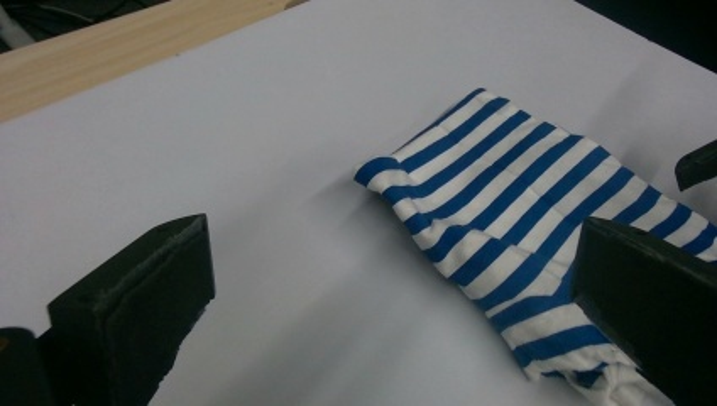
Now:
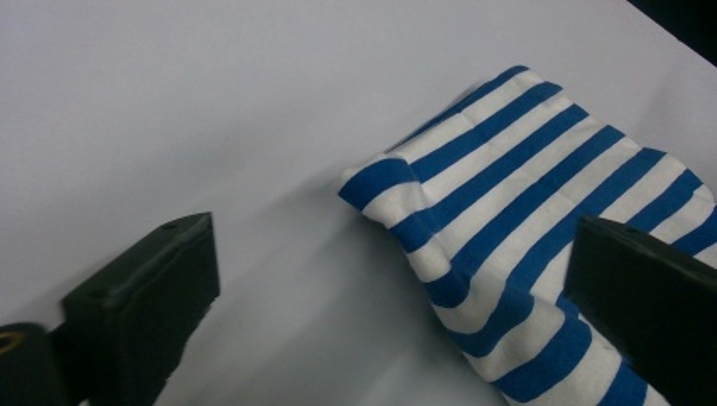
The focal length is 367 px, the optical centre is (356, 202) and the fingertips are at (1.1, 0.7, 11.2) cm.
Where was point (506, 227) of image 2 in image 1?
[469, 196]
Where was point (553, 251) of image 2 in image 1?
[502, 208]
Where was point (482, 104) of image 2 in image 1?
[453, 118]
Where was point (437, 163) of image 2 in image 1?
[420, 159]
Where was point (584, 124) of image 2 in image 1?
[527, 123]
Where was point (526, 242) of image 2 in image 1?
[483, 204]
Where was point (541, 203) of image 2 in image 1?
[493, 178]
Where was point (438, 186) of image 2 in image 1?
[421, 174]
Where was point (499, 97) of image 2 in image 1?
[465, 112]
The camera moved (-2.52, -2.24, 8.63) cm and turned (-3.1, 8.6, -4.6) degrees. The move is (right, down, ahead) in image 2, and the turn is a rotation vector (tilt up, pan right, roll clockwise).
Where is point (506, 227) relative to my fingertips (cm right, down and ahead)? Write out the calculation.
In image 1: (469, 196)
Lens distortion: small
Corrected for the turn = (469, 196) rotated by (3.1, -8.6, 4.6) degrees = (412, 183)
Shift in x = 412 − 506 = -94 px
Pixels from centre = 412 − 356 = 56 px
Depth = (focal length × move right − pixels from centre × move ahead) ÷ shift = (367 × (-2.52) − 56 × 8.63) ÷ (-94) = (-924.84 − 483.28) ÷ (-94) = -1408.12 ÷ (-94) = 15.0 cm
Right of the camera = (x − centre x) × depth ÷ focal length = (506 − 356) × 15.0 ÷ 367 = 6.1 cm
Down from the camera = (y − centre y) × depth ÷ focal length = (227 − 202) × 15.0 ÷ 367 = 1.0 cm
From the fingertips = (right, down, depth) − fingertips = (6.1, 1.0, 15.0) − (1.1, 0.7, 11.2) = (5.0, 0.3, 3.8) cm
If I closed now, would that point be between the fingertips? no
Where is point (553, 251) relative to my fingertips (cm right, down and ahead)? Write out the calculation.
In image 1: (502, 208)
Lens distortion: small
Corrected for the turn = (502, 208) rotated by (3.1, -8.6, 4.6) degrees = (441, 197)
Shift in x = 441 − 553 = -112 px
Pixels from centre = 441 − 356 = 85 px
Depth = (focal length × move right − pixels from centre × move ahead) ÷ shift = (367 × (-2.52) − 85 × 8.63) ÷ (-112) = (-924.84 − 733.55) ÷ (-112) = -1658.39 ÷ (-112) = 14.8 cm
Right of the camera = (x − centre x) × depth ÷ focal length = (553 − 356) × 14.8 ÷ 367 = 7.9 cm
Down from the camera = (y − centre y) × depth ÷ focal length = (251 − 202) × 14.8 ÷ 367 = 2.0 cm
From the fingertips = (right, down, depth) − fingertips = (7.9, 2.0, 14.8) − (1.1, 0.7, 11.2) = (6.8, 1.3, 3.6) cm
If I closed now, would that point be between the fingertips? no
